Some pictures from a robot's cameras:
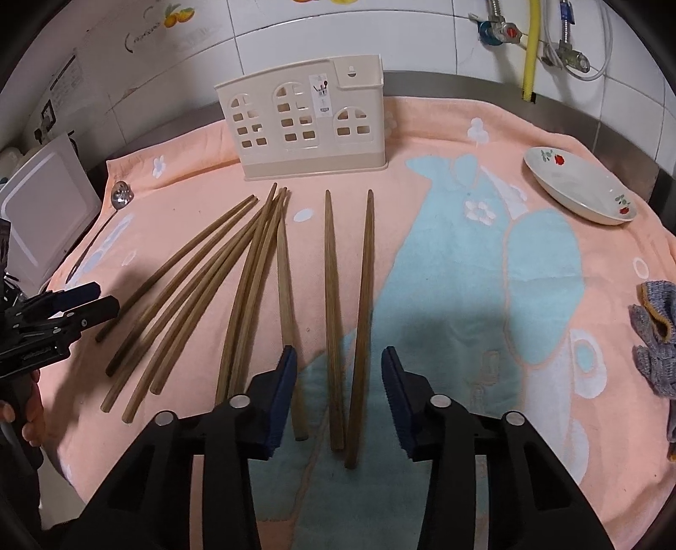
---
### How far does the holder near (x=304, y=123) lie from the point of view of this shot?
24.5 centimetres

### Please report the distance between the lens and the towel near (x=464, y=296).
15.9 centimetres

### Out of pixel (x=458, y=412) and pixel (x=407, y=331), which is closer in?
pixel (x=458, y=412)

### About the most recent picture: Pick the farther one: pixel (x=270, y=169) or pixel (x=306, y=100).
pixel (x=270, y=169)

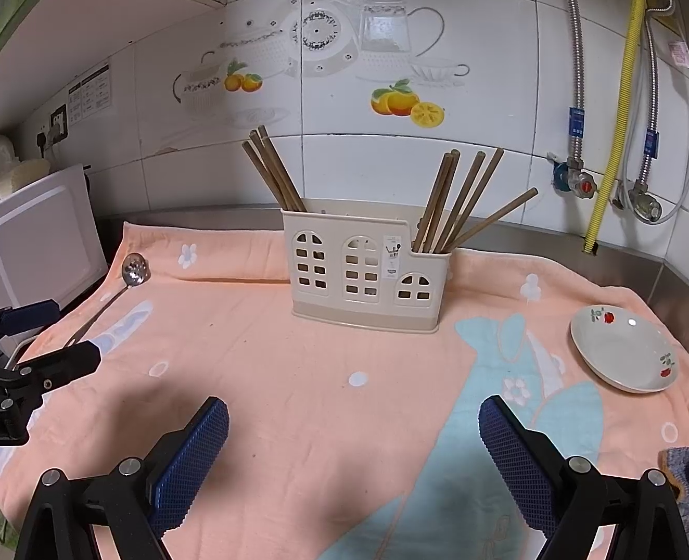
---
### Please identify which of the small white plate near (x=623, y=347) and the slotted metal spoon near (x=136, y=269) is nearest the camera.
the small white plate

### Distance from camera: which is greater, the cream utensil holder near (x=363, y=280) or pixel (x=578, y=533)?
the cream utensil holder near (x=363, y=280)

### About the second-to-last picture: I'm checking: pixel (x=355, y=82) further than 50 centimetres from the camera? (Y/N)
N

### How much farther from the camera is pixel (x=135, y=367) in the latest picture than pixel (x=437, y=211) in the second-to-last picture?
9.9 centimetres

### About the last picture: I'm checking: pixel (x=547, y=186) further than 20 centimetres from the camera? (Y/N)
Y

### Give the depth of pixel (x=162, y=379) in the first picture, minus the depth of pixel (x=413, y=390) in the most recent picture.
-16.0 centimetres

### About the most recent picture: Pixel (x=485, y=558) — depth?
14.4 centimetres

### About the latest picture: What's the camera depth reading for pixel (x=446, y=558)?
15.0 centimetres

